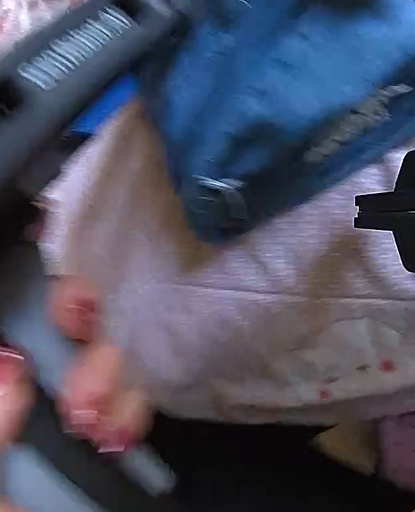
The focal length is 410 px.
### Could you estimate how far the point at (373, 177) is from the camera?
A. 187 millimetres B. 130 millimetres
B

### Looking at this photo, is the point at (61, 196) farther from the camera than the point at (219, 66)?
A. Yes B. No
A

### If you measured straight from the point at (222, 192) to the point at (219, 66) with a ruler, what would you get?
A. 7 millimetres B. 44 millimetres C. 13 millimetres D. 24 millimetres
B

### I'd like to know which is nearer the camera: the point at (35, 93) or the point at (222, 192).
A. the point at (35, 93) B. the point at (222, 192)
A

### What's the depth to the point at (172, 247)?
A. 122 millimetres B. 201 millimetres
B

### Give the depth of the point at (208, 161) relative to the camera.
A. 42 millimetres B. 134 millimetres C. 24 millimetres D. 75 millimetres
B

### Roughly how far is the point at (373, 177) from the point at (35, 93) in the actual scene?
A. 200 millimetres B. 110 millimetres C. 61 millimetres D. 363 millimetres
B

